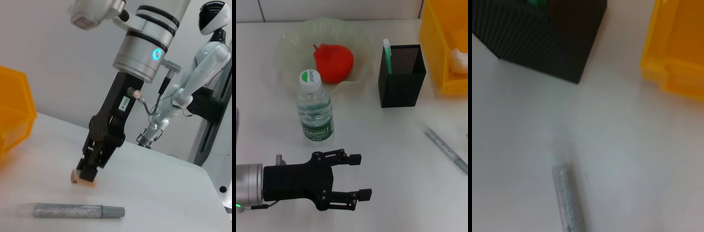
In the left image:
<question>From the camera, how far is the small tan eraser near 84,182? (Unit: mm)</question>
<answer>434 mm</answer>
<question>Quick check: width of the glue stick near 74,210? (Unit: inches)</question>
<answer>0.6 in</answer>
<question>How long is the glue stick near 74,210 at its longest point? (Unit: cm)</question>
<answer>12.8 cm</answer>
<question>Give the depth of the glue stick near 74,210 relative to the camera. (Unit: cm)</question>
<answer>36.0 cm</answer>
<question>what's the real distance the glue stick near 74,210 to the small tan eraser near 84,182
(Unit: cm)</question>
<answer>7.5 cm</answer>
